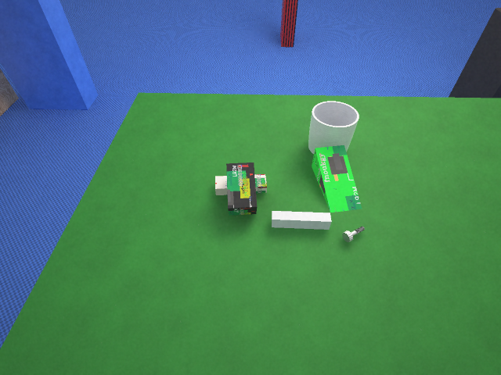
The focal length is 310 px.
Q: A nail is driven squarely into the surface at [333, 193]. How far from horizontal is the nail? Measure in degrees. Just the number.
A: 68
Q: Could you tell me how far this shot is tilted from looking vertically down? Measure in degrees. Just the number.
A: 43
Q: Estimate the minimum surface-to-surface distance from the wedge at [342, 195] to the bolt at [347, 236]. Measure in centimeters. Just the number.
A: 5
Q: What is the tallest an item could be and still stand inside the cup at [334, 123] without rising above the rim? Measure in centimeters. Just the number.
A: 9
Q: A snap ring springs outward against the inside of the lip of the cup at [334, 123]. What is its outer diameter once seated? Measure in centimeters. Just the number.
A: 9
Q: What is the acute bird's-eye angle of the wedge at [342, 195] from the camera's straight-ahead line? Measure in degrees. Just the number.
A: 8
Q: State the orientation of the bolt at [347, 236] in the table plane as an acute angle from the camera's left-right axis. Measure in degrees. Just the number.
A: 30
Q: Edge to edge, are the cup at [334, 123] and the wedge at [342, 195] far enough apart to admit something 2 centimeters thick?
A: No
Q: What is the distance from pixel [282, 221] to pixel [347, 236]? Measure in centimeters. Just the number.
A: 11
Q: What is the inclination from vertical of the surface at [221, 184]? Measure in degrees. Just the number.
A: 88
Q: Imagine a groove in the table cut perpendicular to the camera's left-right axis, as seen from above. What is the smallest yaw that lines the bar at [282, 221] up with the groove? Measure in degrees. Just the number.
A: 87
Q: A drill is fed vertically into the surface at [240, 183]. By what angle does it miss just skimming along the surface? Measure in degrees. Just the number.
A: 70
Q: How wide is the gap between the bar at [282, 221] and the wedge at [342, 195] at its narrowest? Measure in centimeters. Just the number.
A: 2
